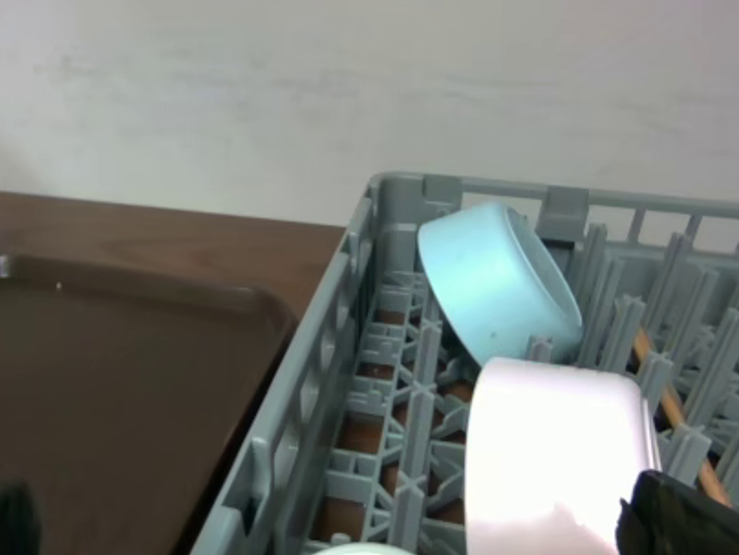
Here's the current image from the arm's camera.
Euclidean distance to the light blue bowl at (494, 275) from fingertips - 246 mm
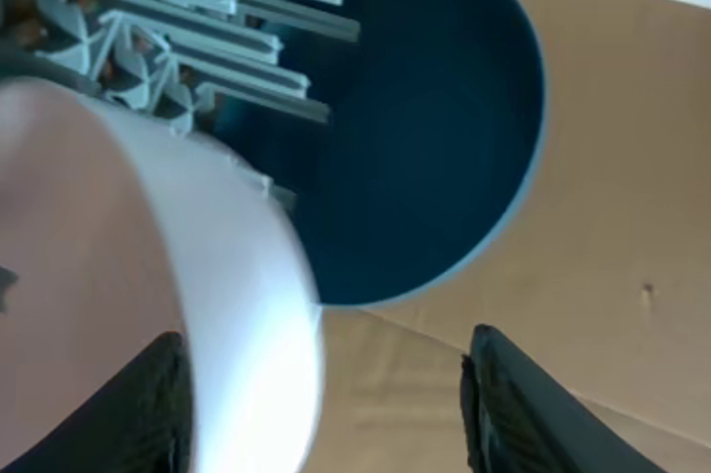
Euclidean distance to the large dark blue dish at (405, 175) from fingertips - 248 mm
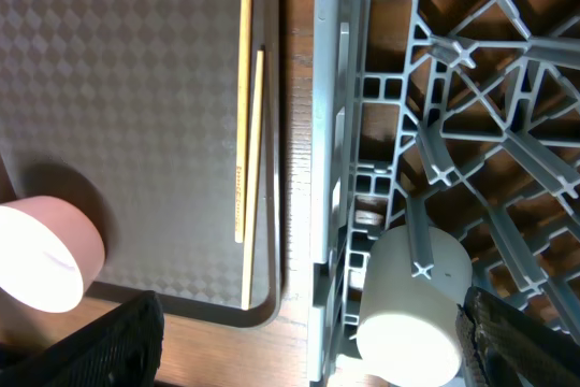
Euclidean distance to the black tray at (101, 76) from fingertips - 277 mm
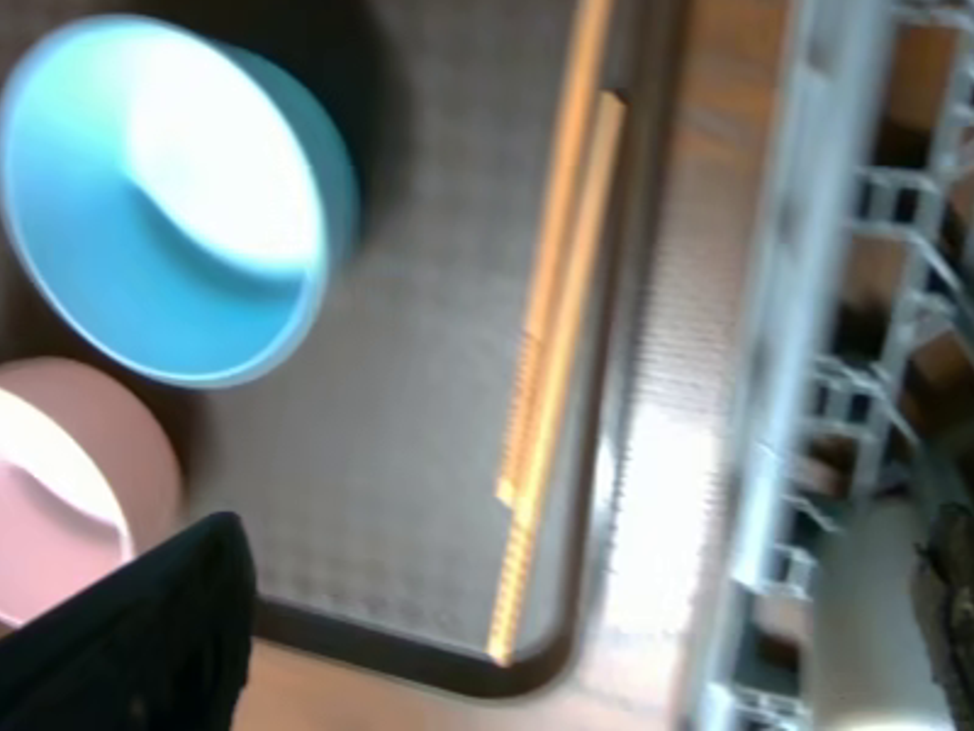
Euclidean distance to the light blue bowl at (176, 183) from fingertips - 269 mm
